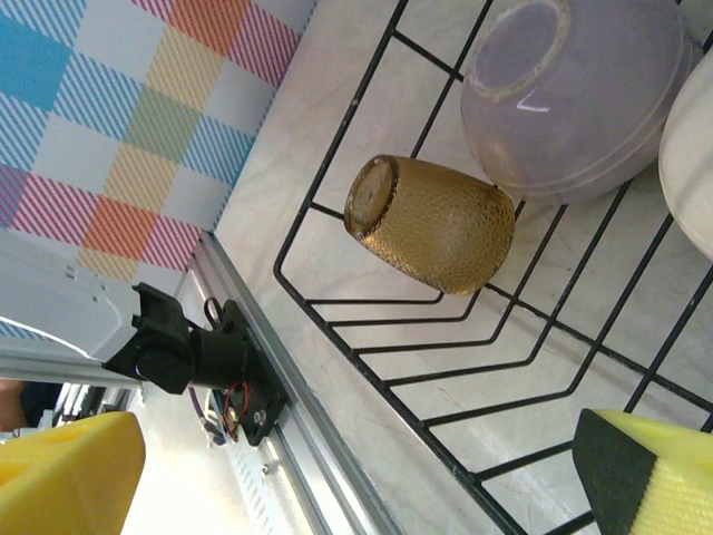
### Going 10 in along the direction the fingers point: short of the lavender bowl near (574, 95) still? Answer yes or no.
No

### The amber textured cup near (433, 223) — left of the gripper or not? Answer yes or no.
No

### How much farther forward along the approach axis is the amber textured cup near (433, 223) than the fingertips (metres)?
About 0.148 m

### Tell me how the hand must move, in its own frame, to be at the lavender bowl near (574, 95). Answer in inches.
3.7 in right, 2.2 in up, 5.3 in forward

